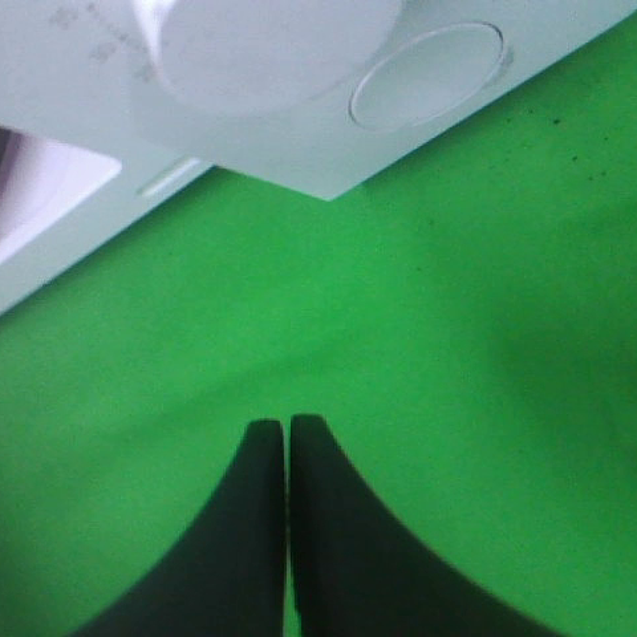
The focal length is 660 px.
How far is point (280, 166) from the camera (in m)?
0.155
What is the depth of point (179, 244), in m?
0.242
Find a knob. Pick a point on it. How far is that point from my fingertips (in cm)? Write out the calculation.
Where the fingertips would meet: pixel (270, 466), depth ≈ 12.0 cm
Knob: pixel (226, 56), depth ≈ 8.7 cm
Forward = object depth − fingertip depth = 8.7 − 12.0 = -3.3 cm
Right of the fingertips ≈ -0.6 cm
Down from the fingertips ≈ -6.2 cm
Distance = √(forward² + right² + down²) = √((-3.3)² + (-0.6)² + (-6.2)²) = 7.0 cm
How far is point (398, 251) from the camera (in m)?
0.192
